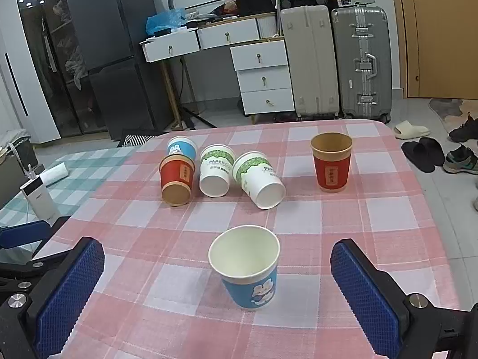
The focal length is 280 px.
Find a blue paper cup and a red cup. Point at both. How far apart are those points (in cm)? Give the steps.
Blue paper cup: at (245, 253), depth ≈ 30.3 cm
Red cup: at (175, 167), depth ≈ 52.4 cm
Gap in the image plane ≈ 14.6 cm
Depth gap = 52.4 - 30.3 = 22.1 cm
Total distance = √(gap in the image plane² + depth gap²) = √(14.6² + 22.1²) = 26.5 cm
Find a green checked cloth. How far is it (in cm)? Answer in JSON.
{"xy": [90, 167], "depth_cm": 101.0}
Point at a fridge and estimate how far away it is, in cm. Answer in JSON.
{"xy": [110, 2], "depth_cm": 168.4}
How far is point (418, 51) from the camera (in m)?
1.632
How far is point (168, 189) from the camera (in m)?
0.495
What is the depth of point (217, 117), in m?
2.299
